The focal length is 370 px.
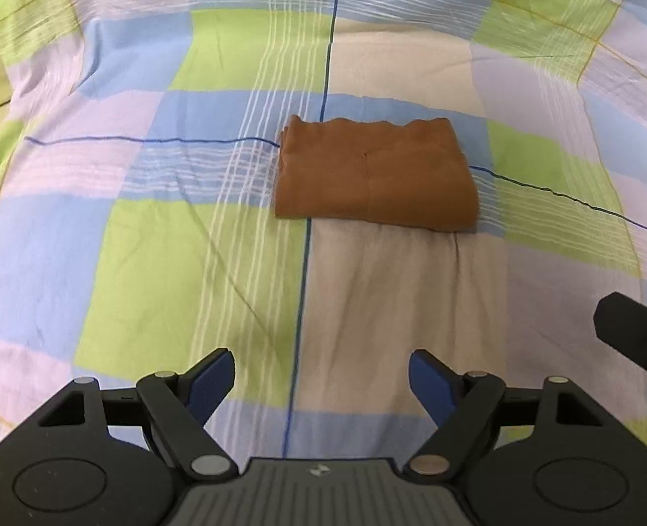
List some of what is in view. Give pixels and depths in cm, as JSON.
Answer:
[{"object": "brown garment", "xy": [374, 175], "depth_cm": 27.8}, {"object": "plaid sheet", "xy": [133, 242], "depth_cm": 26.5}]

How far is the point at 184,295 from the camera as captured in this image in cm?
25.0

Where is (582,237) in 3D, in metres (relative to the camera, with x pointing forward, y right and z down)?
(0.286, 0.242, -0.025)

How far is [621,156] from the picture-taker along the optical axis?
34.3 centimetres

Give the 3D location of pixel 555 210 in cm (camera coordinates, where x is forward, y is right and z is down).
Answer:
(29.7, 21.6, -5.0)

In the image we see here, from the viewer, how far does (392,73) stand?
36.1 centimetres

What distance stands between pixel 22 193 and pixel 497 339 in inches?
17.66

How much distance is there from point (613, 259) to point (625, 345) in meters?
0.249

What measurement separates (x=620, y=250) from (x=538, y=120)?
17.0 centimetres

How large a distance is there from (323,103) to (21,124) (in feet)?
1.232

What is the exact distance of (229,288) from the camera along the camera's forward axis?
254mm

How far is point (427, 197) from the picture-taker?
26.7 cm

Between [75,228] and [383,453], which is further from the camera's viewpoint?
[75,228]

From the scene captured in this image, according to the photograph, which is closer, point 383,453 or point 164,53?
point 383,453

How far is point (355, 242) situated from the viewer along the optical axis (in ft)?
0.896

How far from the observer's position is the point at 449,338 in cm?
24.7

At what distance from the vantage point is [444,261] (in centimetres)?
27.1

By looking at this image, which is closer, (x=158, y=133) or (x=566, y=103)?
(x=158, y=133)
